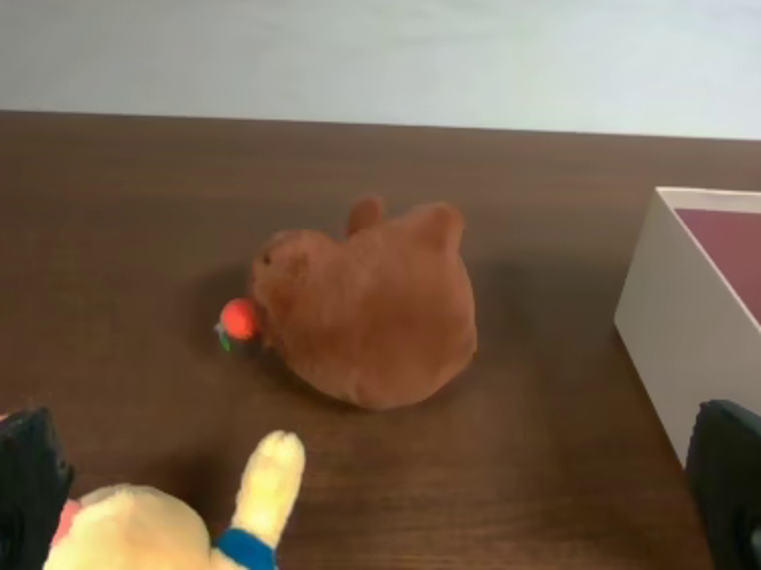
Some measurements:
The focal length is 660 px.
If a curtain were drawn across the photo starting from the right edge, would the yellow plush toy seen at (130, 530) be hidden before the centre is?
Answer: no
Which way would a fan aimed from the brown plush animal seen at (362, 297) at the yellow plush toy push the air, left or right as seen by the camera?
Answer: left
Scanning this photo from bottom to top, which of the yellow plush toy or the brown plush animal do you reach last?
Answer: the brown plush animal
